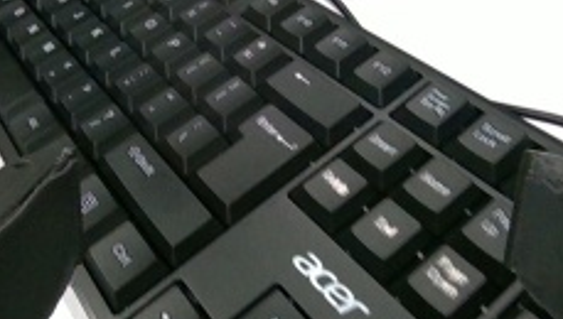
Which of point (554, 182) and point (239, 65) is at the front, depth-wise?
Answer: Point (554, 182) is closest.
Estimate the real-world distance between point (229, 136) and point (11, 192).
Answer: That's roughly 10.3 centimetres.
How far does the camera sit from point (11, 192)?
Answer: Close to 7.2 centimetres.
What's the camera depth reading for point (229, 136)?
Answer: It's 17.3 centimetres away.
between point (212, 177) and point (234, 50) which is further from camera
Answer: Point (234, 50) is further.
